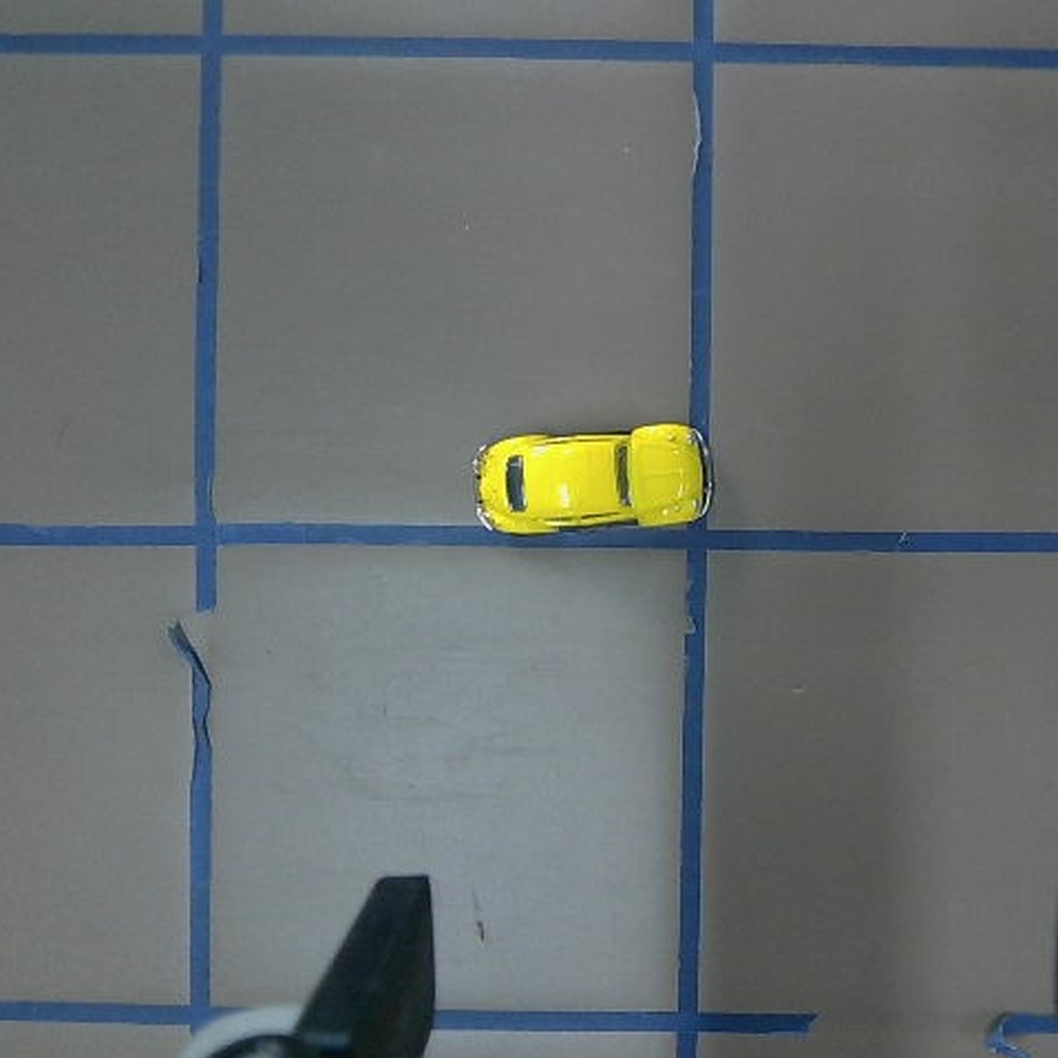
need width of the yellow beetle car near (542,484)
4.2 cm
